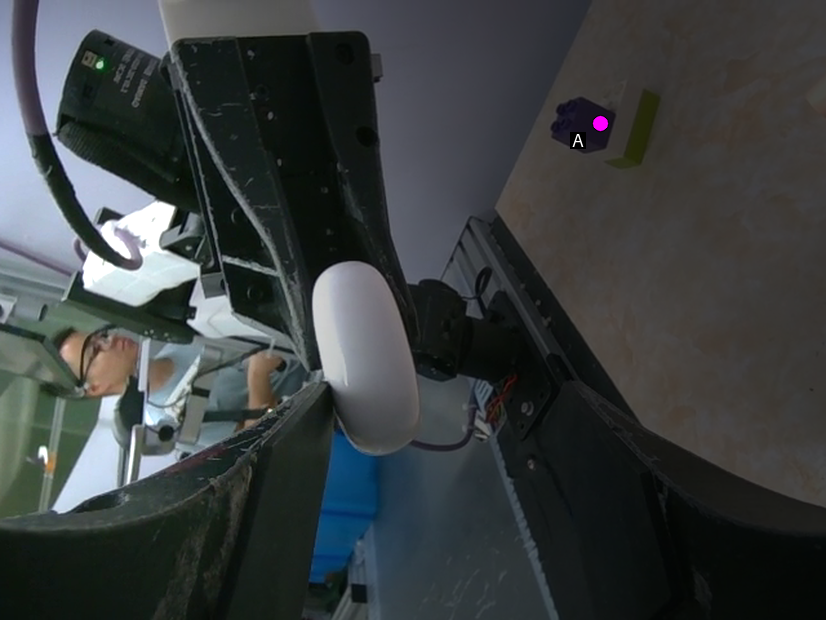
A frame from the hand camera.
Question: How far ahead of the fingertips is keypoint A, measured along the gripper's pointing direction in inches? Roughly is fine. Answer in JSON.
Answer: {"estimate_in": 14}

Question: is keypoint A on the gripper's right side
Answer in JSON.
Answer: {"estimate": true}

